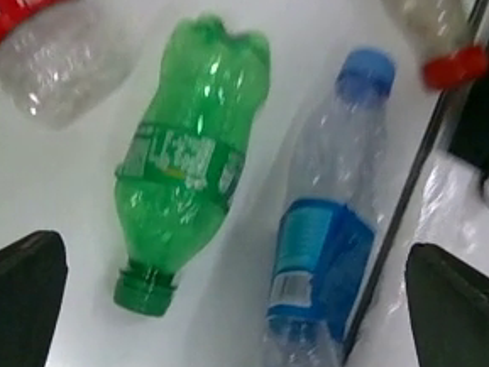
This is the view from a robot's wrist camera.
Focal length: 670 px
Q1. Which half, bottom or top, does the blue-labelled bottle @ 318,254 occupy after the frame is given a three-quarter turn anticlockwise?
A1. bottom

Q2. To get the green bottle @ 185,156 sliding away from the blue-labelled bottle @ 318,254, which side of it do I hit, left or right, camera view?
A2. right

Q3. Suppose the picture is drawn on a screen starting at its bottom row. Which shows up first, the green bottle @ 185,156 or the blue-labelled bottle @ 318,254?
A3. the blue-labelled bottle

